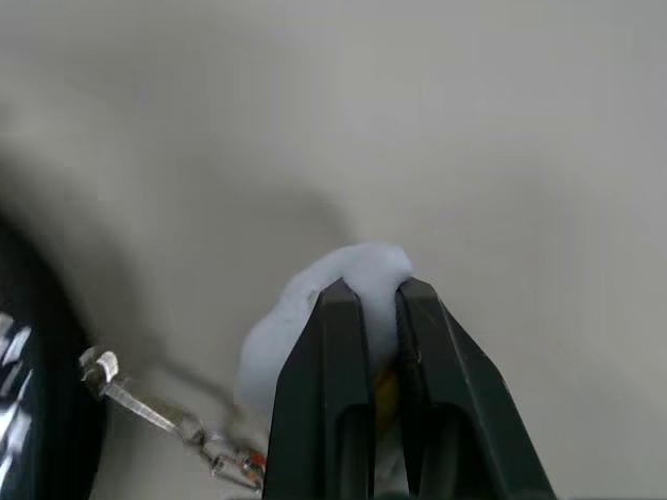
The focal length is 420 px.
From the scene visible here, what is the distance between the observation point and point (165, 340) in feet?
0.386

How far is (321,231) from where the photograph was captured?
130 millimetres

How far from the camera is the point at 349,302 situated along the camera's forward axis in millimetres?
78

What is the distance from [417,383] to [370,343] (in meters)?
0.018

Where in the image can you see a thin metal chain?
(156, 417)

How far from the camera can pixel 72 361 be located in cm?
10.7

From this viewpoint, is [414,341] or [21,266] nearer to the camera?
[414,341]

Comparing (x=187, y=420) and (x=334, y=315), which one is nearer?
(x=334, y=315)

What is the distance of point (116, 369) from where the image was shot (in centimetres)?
11.2

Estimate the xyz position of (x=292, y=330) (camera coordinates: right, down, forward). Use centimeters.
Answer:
(-0.9, 1.7, 9.0)

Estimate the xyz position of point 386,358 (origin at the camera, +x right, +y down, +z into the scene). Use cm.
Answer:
(1.0, 2.1, 8.0)

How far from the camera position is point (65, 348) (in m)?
0.106

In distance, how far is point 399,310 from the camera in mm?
79

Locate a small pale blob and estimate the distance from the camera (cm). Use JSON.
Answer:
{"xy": [279, 335], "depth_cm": 9.1}

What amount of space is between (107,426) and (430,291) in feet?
0.301

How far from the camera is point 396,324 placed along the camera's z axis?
0.081m

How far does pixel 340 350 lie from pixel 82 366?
0.079 m

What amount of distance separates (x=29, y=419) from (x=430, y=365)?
0.308ft
